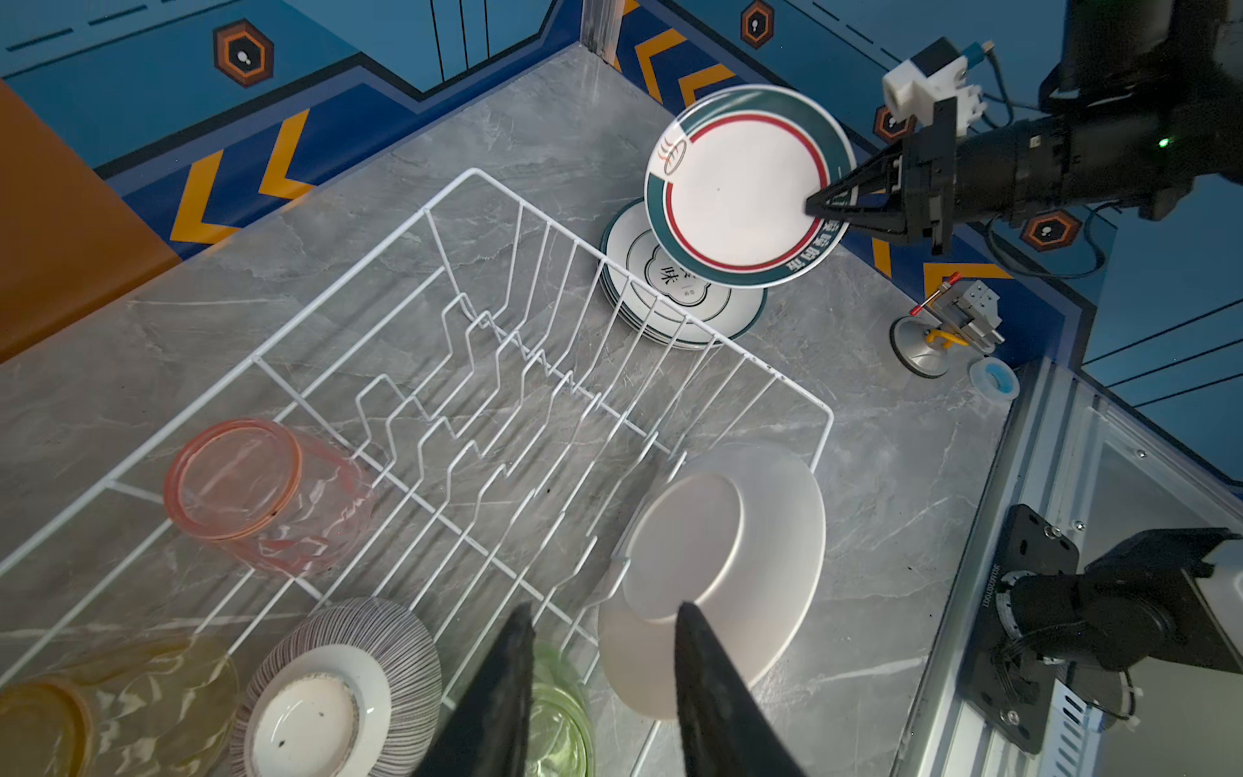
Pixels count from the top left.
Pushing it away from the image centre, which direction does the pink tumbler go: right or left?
left

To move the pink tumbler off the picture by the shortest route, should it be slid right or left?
left

